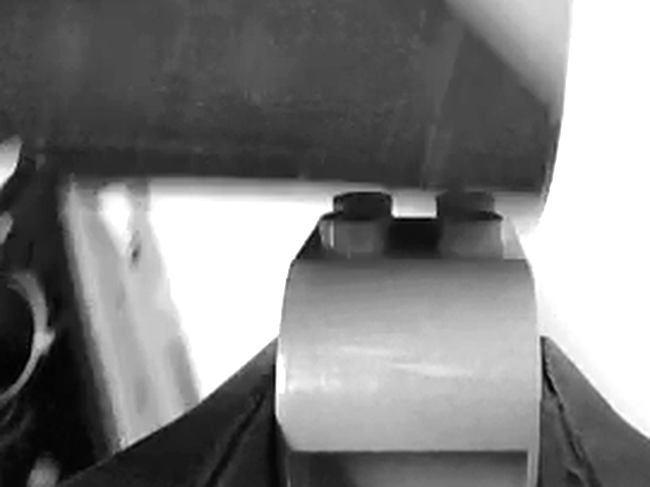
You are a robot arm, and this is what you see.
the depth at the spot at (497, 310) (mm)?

112

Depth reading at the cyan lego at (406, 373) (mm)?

110

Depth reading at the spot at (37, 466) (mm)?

477

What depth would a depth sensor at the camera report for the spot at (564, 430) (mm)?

101

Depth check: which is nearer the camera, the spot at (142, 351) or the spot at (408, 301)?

spot at (408, 301)

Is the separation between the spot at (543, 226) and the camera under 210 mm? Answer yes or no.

no

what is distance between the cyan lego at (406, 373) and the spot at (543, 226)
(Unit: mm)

252

